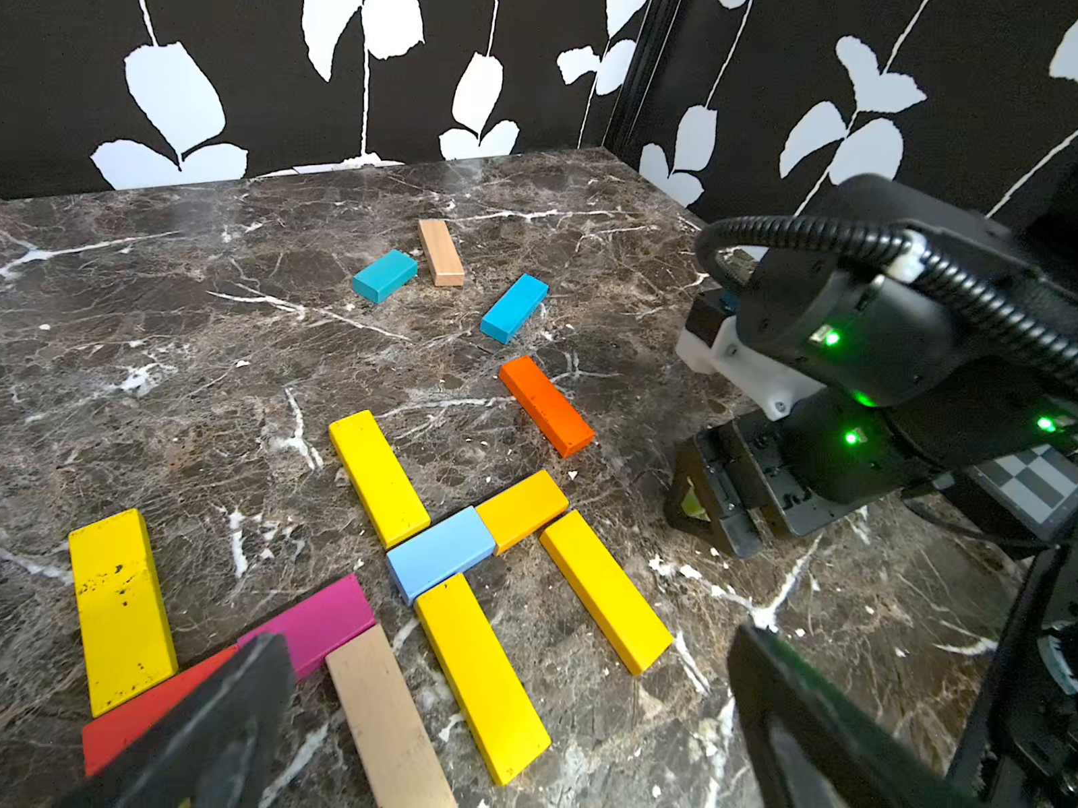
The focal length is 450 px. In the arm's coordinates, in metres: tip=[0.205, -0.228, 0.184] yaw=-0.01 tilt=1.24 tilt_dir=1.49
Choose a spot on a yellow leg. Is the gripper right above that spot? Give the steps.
Yellow leg: pixel (607, 590)
Spot straight below the gripper: (430, 761)
Offset right in the image ≈ 0.099 m
Offset up in the image ≈ 0.080 m
Image right, in the arm's axes = (cos(yaw), sin(yaw)) = (cos(-0.01), sin(-0.01)) = (1.000, -0.010)
Image up, in the arm's axes = (-sin(yaw), cos(yaw)) = (0.010, 1.000)
Move = offset right × image right + offset up × image up = 0.099 × (1.000, -0.010) + 0.080 × (0.010, 1.000) = (0.100, 0.079) m
Target = tip + move = (0.205, -0.228) + (0.100, 0.079) = (0.305, -0.149) m
Length of the move = √(0.100² + 0.079²) = 0.127 m
Lined up (within 0.02 m)? 0.127 ≥ 0.02, so no
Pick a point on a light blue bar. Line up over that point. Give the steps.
Light blue bar: pixel (441, 552)
Spot straight below the gripper: (430, 761)
Offset right in the image ≈ -0.003 m
Offset up in the image ≈ 0.092 m
Image right, in the arm's axes = (cos(yaw), sin(yaw)) = (cos(-0.01), sin(-0.01)) = (1.000, -0.010)
Image up, in the arm's axes = (-sin(yaw), cos(yaw)) = (0.010, 1.000)
Move = offset right × image right + offset up × image up = -0.003 × (1.000, -0.010) + 0.092 × (0.010, 1.000) = (-0.002, 0.092) m
Target = tip + move = (0.205, -0.228) + (-0.002, 0.092) = (0.203, -0.136) m
Length of the move = √((-0.002)² + 0.092²) = 0.092 m
Lined up to begin with (within 0.02 m)? 0.092 ≥ 0.02, so no
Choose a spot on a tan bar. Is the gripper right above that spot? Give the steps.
Tan bar: pixel (388, 720)
Spot straight below the gripper: (430, 761)
Offset right in the image ≈ -0.021 m
Offset up in the image ≈ 0.014 m
Image right, in the arm's axes = (cos(yaw), sin(yaw)) = (cos(-0.01), sin(-0.01)) = (1.000, -0.010)
Image up, in the arm's axes = (-sin(yaw), cos(yaw)) = (0.010, 1.000)
Move = offset right × image right + offset up × image up = -0.021 × (1.000, -0.010) + 0.014 × (0.010, 1.000) = (-0.021, 0.014) m
Target = tip + move = (0.205, -0.228) + (-0.021, 0.014) = (0.184, -0.214) m
Length of the move = √((-0.021)² + 0.014²) = 0.025 m
Lined up (within 0.02 m)? 0.025 ≥ 0.02, so no
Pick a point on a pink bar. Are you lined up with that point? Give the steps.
Pink bar: pixel (316, 623)
Spot straight below the gripper: (430, 761)
Offset right in the image ≈ -0.064 m
Offset up in the image ≈ 0.051 m
Image right, in the arm's axes = (cos(yaw), sin(yaw)) = (cos(-0.01), sin(-0.01)) = (1.000, -0.010)
Image up, in the arm's axes = (-sin(yaw), cos(yaw)) = (0.010, 1.000)
Move = offset right × image right + offset up × image up = -0.064 × (1.000, -0.010) + 0.051 × (0.010, 1.000) = (-0.063, 0.052) m
Target = tip + move = (0.205, -0.228) + (-0.063, 0.052) = (0.142, -0.176) m
Length of the move = √((-0.063)² + 0.052²) = 0.082 m
Lined up (within 0.02 m)? 0.082 ≥ 0.02, so no
